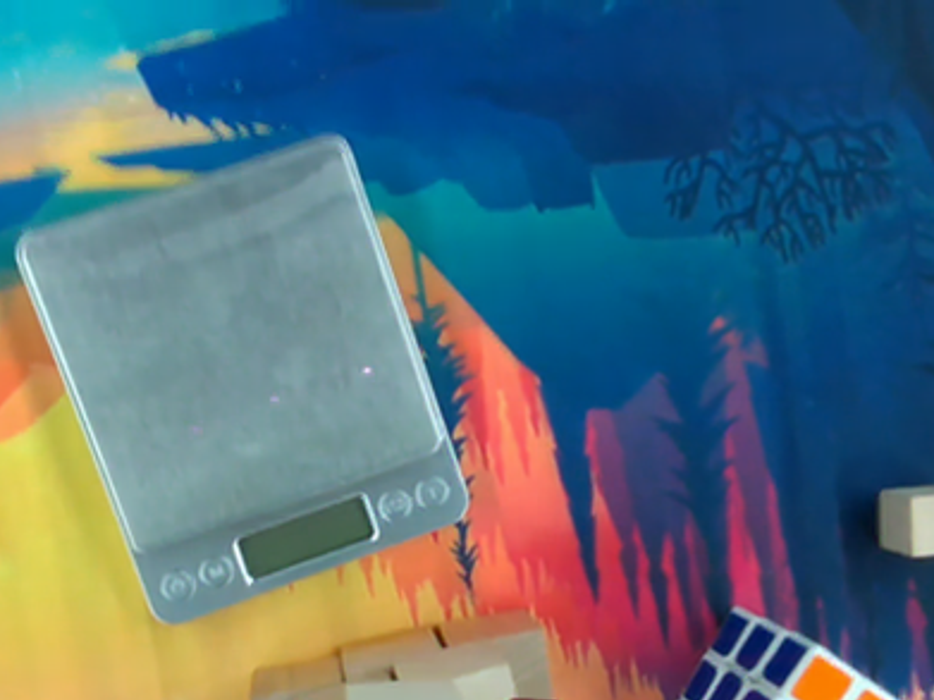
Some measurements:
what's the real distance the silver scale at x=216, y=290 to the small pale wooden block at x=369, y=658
4.9 inches.
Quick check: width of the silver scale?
4.1 inches.
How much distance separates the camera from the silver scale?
13.0 inches.
